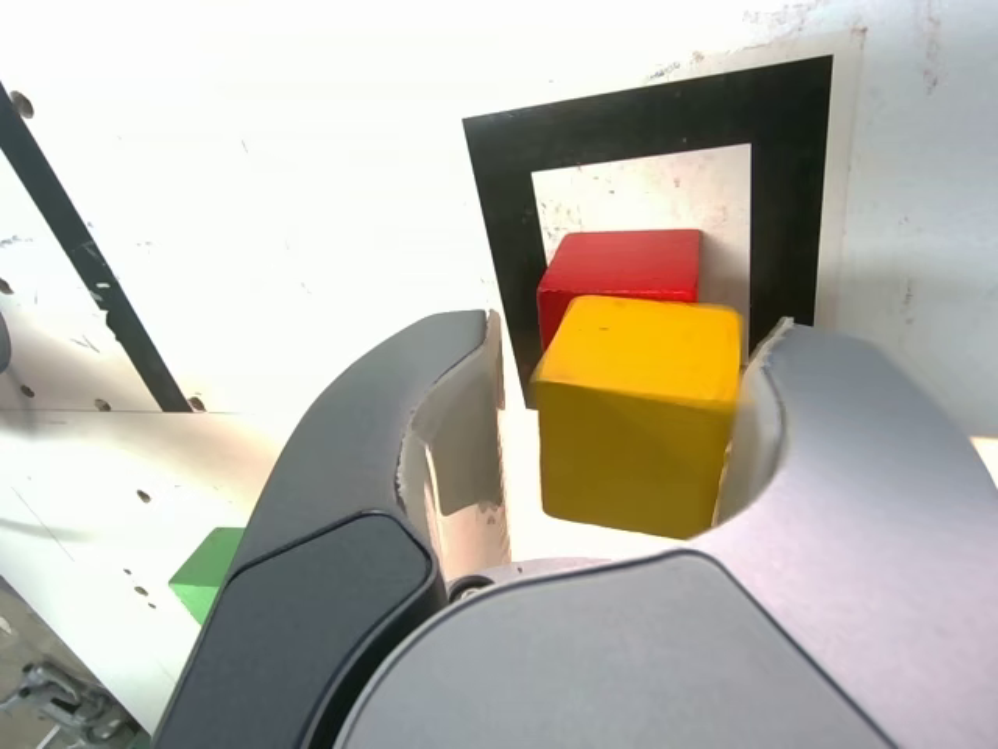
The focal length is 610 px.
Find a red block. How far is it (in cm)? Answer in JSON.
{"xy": [604, 264], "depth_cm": 16.7}
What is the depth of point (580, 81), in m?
0.16
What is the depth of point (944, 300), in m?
0.17
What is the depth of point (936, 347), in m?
0.17
